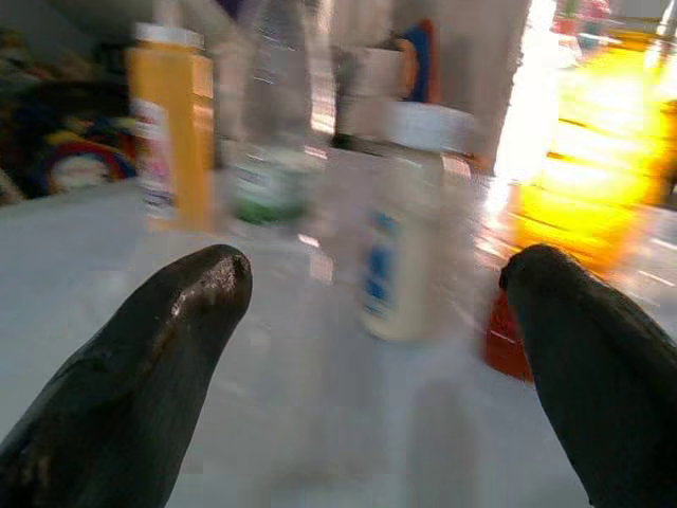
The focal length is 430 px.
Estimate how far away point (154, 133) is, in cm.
35.3
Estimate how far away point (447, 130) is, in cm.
23.8
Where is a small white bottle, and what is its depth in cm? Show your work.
Position in the image: (421, 132)
Edges: (401, 341), (432, 105)
Size in pixels = √((432 - 401)² + (341 - 105)²) = 238 px
Real size ≈ 14.5 cm
Distance from the camera = focal length × real size / size in pixels = 430 × 14.5 / 238 = 26.2 cm
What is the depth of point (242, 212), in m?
0.322
